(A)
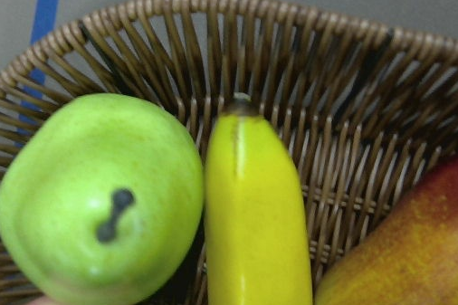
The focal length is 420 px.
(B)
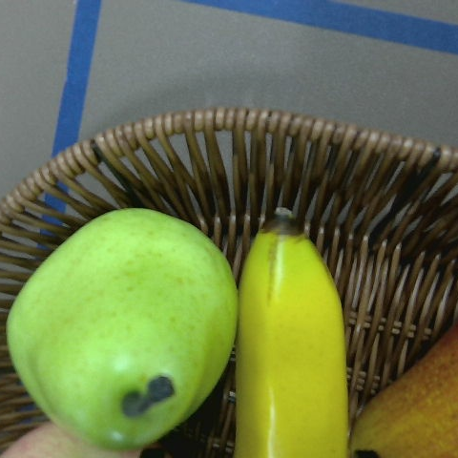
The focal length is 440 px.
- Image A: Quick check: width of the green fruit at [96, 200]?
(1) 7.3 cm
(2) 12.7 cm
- 1
